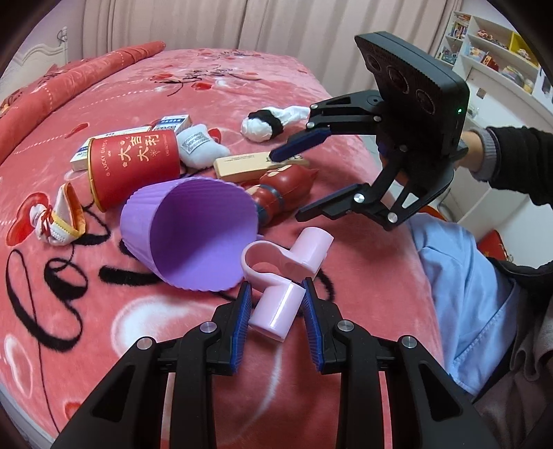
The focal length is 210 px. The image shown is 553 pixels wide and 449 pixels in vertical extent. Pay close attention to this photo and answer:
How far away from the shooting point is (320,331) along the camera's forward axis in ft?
0.260

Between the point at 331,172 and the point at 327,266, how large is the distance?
0.427 feet

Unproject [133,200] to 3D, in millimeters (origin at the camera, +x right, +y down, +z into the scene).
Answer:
(-88, -24, 111)

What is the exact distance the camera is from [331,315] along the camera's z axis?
0.293ft

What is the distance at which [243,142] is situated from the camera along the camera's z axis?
0.241 metres

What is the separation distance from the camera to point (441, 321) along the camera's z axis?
7.82 inches

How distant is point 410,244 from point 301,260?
0.163m

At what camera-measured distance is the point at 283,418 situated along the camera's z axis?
91 millimetres

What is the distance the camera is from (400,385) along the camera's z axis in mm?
51

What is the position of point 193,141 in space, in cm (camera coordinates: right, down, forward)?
(-8.4, -10.0, 19.3)

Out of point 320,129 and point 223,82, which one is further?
point 223,82

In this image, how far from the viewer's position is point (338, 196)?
154 millimetres

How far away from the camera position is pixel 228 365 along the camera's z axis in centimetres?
6.5

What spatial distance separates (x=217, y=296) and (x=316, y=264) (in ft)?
0.220

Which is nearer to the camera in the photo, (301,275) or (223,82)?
(301,275)

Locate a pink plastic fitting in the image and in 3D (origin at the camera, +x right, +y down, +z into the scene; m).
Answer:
[286,272], at (0.007, 0.020, 0.122)

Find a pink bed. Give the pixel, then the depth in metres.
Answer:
[103, 311], 0.106 metres

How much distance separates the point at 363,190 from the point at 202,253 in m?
0.126

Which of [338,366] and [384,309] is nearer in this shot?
[338,366]
